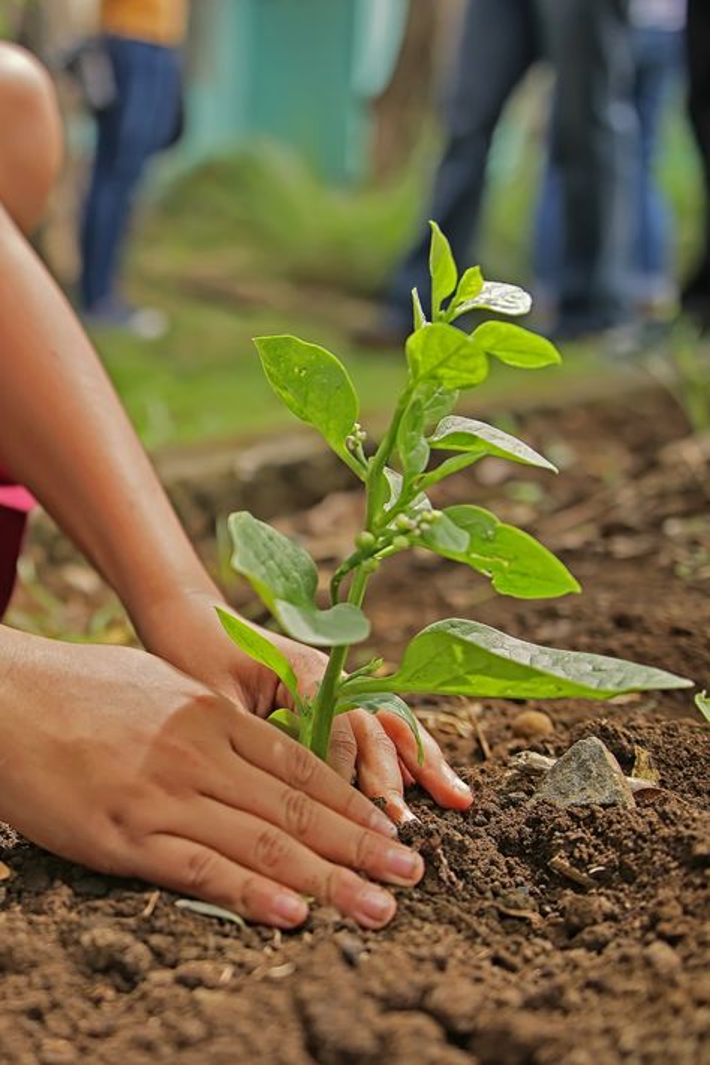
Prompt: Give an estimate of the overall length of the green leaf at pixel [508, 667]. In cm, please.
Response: around 13.2 cm

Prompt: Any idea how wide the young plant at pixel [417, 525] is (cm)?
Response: around 18.4 cm

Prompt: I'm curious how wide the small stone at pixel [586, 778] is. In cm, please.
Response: around 3.3 cm

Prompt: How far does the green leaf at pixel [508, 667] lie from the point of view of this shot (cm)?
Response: around 80.9 cm

